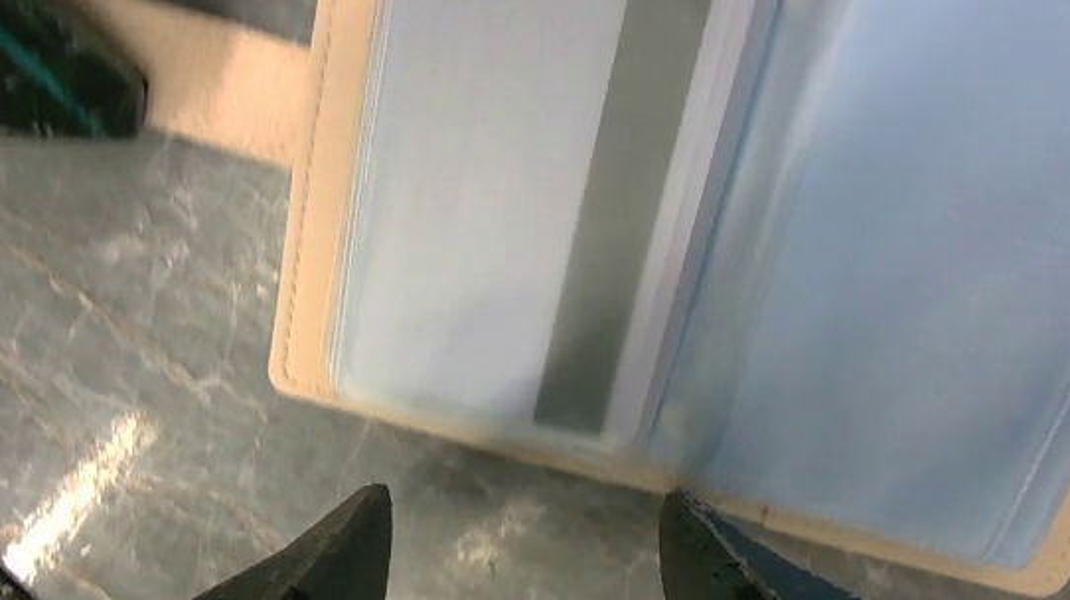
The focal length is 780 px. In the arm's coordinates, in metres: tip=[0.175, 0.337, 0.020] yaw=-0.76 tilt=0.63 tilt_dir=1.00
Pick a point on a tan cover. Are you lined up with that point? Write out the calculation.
Tan cover: pixel (210, 66)
Where the gripper would land if lowered vertically: (529, 487)
Gap right in the image ≈ -0.058 m
Gap up in the image ≈ 0.081 m
Image right, in the arm's axes = (cos(yaw), sin(yaw)) = (cos(-0.76), sin(-0.76)) = (0.725, -0.689)
Image up, in the arm's axes = (-sin(yaw), cos(yaw)) = (0.689, 0.725)
Move = gap right × image right + gap up × image up = -0.058 × (0.725, -0.689) + 0.081 × (0.689, 0.725) = (0.014, 0.099) m
Target = tip + move = (0.175, 0.337) + (0.014, 0.099) = (0.189, 0.436) m
Length of the move = √(0.014² + 0.099²) = 0.100 m
Lined up (within 0.02 m)? 0.100 ≥ 0.02, so no
